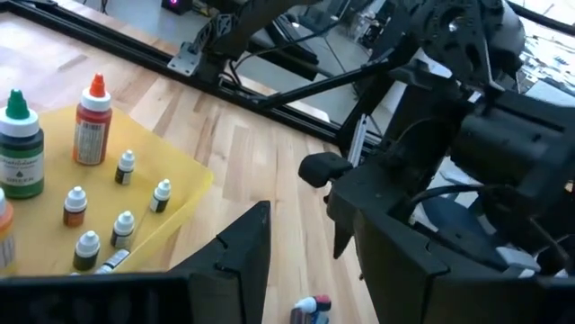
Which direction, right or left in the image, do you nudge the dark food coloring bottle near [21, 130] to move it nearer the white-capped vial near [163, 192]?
right

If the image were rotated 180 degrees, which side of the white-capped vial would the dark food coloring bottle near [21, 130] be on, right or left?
right

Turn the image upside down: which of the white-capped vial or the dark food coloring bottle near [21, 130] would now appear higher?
the white-capped vial

